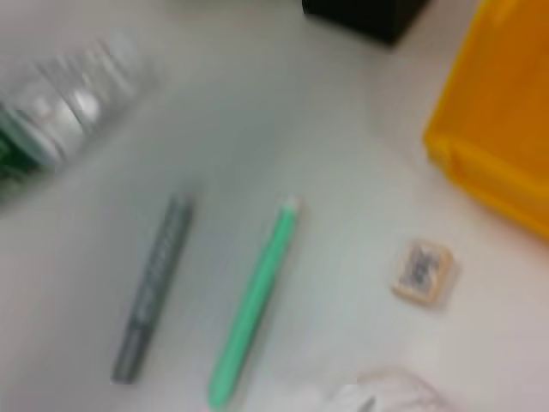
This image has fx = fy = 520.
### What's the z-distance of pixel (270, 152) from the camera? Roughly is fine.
13 in

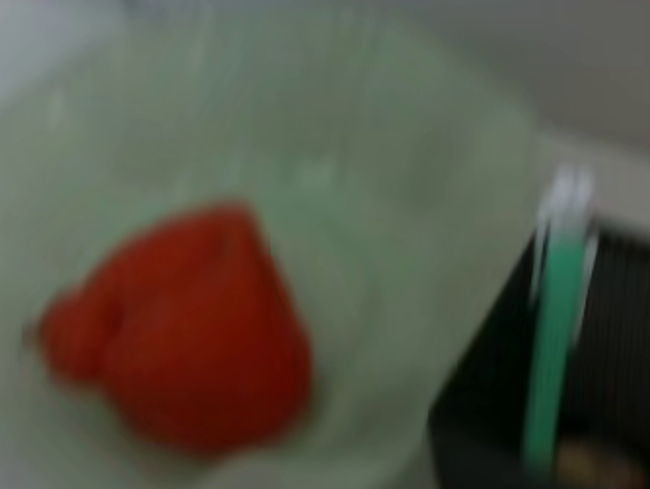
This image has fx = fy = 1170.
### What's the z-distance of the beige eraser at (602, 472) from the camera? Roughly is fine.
14 in

